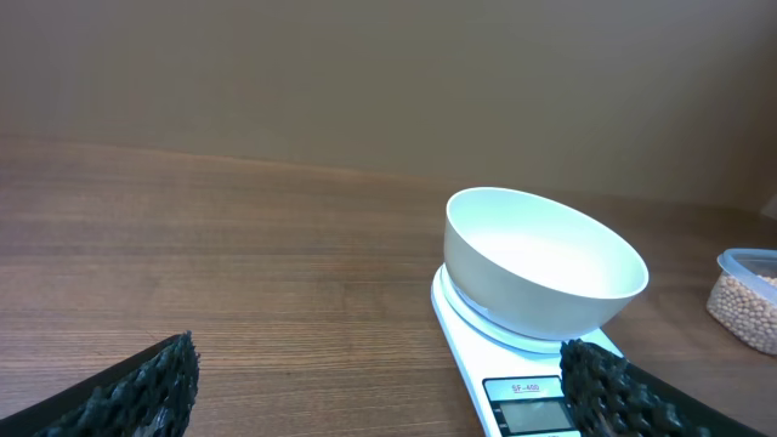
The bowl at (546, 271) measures 5.2 inches across.
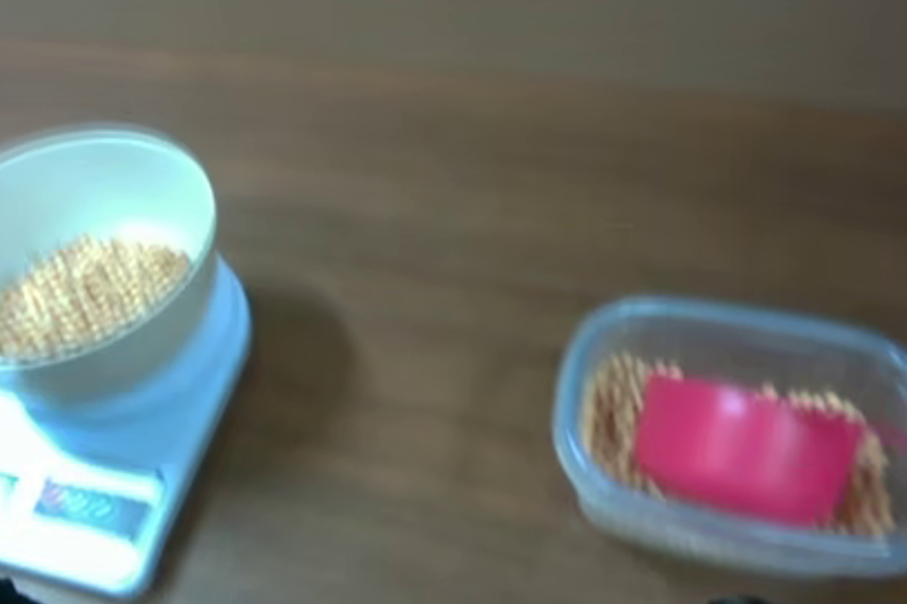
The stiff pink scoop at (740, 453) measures 1.9 inches across.
